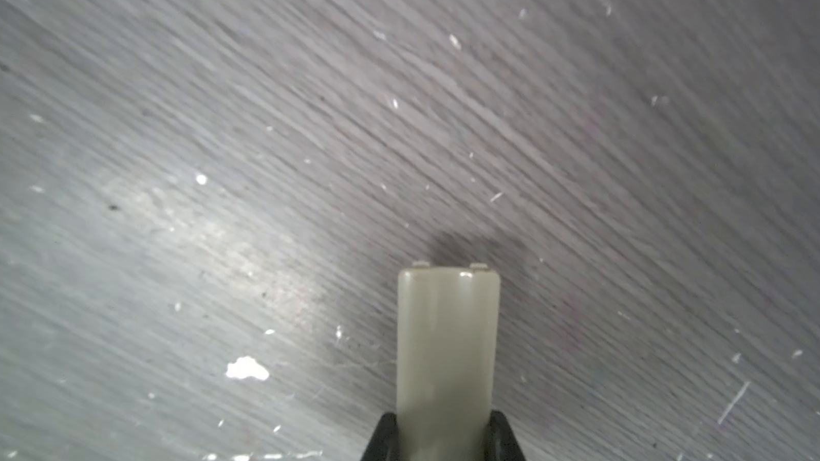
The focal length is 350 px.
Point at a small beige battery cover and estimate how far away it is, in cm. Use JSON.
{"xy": [448, 298], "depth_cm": 7.9}
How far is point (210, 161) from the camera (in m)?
0.084
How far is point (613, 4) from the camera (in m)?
0.084
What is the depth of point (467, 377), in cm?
8.3
